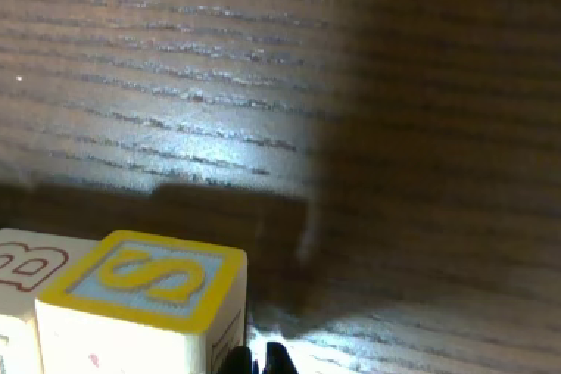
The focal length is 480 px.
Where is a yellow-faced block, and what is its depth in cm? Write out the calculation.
Location: (142, 309)
Opposite edges: (40, 331), (219, 362)
Size in the image = sqrt((219 - 40)^2 + (362 - 331)^2) = 182 px
True size: about 3.0 cm
Depth = focal length * true size / size in the image = 480 * 3.0 / 182 = 7.9 cm
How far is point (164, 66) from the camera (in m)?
0.09
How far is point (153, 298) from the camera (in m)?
0.08
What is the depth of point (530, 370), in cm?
9.3
